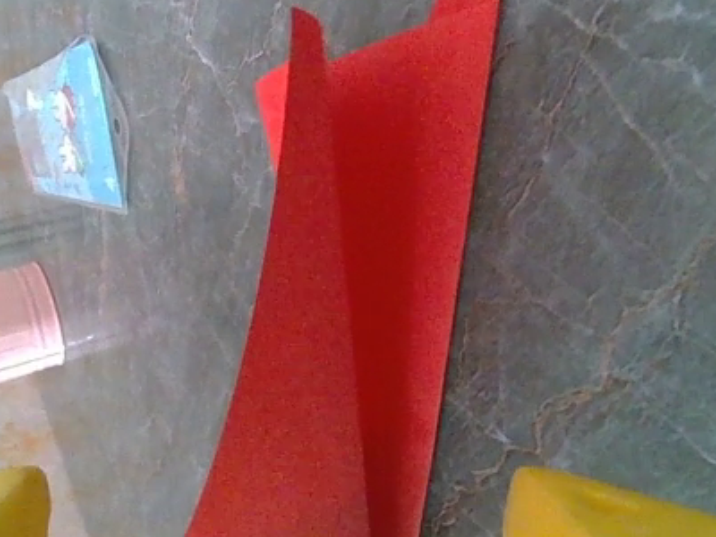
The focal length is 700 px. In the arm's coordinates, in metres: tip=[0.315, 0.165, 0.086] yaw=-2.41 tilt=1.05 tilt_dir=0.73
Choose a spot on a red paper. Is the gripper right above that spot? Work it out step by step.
Red paper: at (312, 503)
Going straight down, the gripper lands at: (621, 347)
Gap right in the picture ≈ -0.032 m
Gap up in the picture ≈ -0.044 m
Picture right, in the arm's axes = (cos(yaw), sin(yaw)) = (cos(-2.41), sin(-2.41)) = (-0.744, -0.668)
Picture up, in the arm's axes = (-sin(yaw), cos(yaw)) = (0.668, -0.744)
Move = gap right × picture right + gap up × picture up = -0.032 × (-0.744, -0.668) + (-0.044) × (0.668, -0.744) = (-0.006, 0.054) m
New position = tip + move = (0.315, 0.165) + (-0.006, 0.054) = (0.309, 0.219) m
Distance to move = √((-0.006)² + 0.054²) = 0.054 m
Lined up (within 0.02 m)? 0.054 ≥ 0.02, so no
